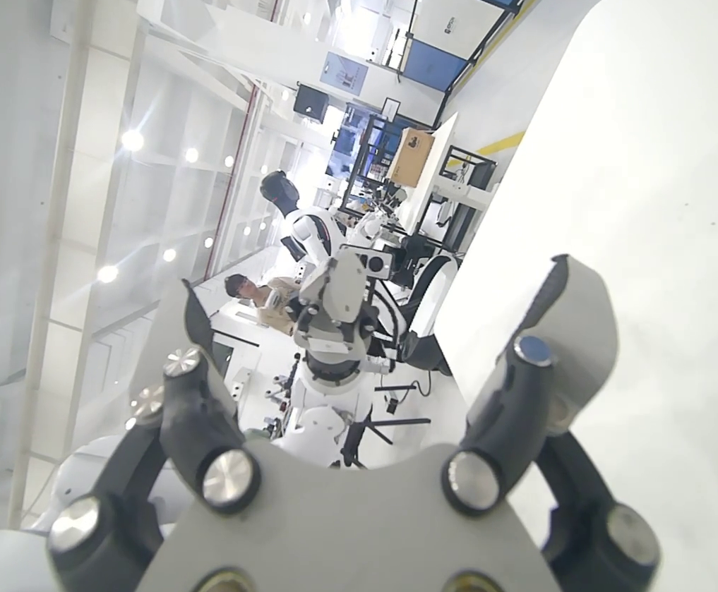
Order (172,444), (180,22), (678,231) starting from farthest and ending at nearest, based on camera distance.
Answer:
(180,22)
(678,231)
(172,444)

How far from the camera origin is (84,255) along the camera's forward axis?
303.0 centimetres

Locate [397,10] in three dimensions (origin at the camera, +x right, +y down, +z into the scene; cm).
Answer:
(59.3, -445.4, 428.7)

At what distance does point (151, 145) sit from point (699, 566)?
4528 millimetres

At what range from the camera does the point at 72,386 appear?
3.505m

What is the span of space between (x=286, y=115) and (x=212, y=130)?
4.068 ft

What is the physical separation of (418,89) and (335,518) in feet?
17.469

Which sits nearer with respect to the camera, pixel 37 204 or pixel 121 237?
pixel 37 204

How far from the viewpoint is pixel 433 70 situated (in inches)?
158.83

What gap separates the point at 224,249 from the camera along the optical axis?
17.493ft

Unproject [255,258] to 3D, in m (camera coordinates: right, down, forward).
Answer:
(-1.862, -0.736, 5.821)

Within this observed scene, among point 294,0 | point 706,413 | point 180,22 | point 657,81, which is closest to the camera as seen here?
point 706,413

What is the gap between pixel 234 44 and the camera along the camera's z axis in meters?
3.239

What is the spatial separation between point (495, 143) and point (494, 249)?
2.479 m

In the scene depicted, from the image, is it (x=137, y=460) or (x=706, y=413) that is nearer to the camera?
(x=137, y=460)

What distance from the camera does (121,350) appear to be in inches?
169.33

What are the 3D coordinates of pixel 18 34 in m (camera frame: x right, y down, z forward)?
(-2.403, -1.865, 2.119)

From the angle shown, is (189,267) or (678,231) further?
(189,267)

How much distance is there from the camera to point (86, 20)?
226.9 cm

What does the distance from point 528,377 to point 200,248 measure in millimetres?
5722

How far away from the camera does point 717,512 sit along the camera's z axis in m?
0.161

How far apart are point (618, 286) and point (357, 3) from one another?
6.244 m

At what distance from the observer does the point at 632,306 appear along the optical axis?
0.228 m
